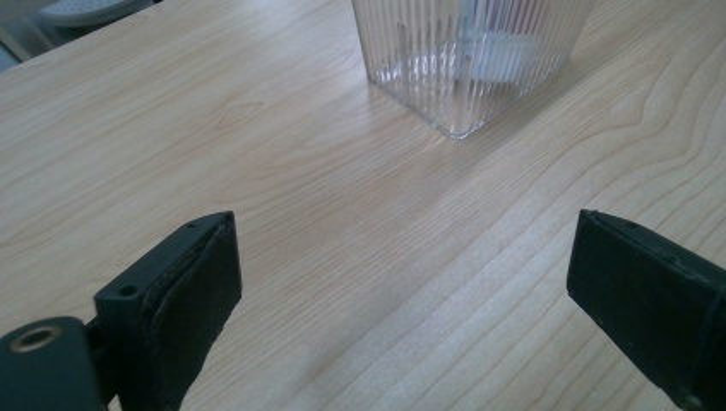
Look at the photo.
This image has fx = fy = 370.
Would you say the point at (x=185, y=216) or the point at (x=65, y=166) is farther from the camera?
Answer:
The point at (x=65, y=166).
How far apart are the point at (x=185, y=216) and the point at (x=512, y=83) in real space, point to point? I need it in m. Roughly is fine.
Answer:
~0.18 m.
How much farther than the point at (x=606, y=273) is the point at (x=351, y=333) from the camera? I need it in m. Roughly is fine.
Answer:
~0.07 m.
